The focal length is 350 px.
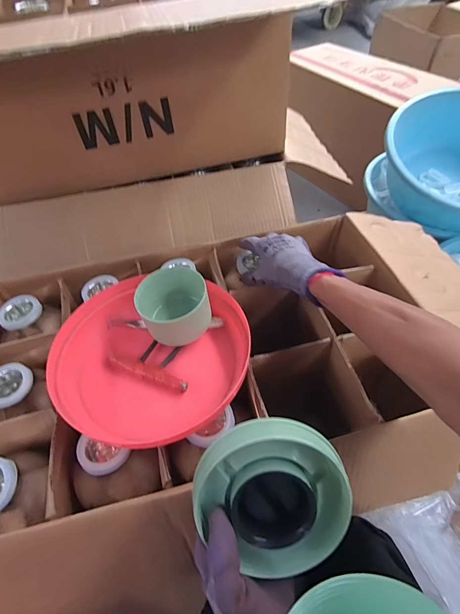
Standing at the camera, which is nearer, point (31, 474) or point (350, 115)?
point (31, 474)

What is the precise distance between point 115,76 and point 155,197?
19.4 cm

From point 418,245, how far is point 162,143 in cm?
48.5

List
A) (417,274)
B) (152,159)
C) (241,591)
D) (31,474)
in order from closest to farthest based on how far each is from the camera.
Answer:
(241,591) → (31,474) → (417,274) → (152,159)

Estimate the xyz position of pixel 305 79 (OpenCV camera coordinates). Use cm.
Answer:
(28.2, -84.9, 130.8)

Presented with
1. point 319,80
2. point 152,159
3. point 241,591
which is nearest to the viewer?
point 241,591

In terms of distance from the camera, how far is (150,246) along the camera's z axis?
0.656 metres

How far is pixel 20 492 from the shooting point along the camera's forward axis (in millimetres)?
377

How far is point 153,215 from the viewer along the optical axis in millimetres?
657

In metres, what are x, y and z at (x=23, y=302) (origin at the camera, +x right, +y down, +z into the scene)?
(-0.302, -0.006, 0.510)

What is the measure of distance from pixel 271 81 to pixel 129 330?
483 millimetres

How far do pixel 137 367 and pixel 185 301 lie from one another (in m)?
0.109

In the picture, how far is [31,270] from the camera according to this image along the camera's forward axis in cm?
63.5

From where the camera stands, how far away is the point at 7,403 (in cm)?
42.8

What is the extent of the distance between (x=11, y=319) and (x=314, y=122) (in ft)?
4.345

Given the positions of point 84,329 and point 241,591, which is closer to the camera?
point 241,591

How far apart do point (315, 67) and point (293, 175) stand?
1.231 feet

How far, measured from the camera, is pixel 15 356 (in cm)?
48.4

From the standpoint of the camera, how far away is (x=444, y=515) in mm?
516

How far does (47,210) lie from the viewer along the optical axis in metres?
0.637

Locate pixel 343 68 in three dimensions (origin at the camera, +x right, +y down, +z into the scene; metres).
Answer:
(0.411, -0.865, 1.266)

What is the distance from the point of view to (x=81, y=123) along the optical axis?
0.581m

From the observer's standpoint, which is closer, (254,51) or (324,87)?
(254,51)
